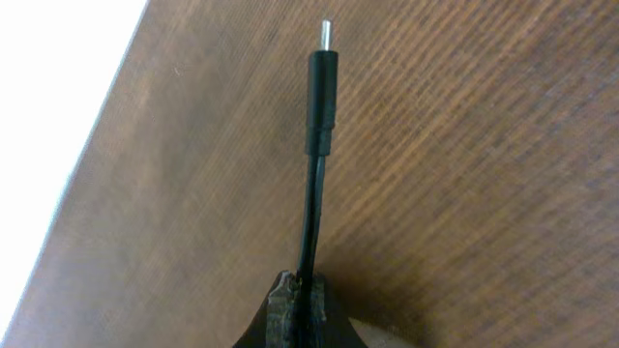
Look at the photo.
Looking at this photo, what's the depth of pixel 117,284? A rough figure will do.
0.17 m
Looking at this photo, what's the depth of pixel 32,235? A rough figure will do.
0.21 m
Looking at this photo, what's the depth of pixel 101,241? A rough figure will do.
0.18 m
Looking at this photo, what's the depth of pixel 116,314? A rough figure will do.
0.17 m
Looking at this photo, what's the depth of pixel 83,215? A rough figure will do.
0.19 m
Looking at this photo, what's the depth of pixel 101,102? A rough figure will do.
0.18 m
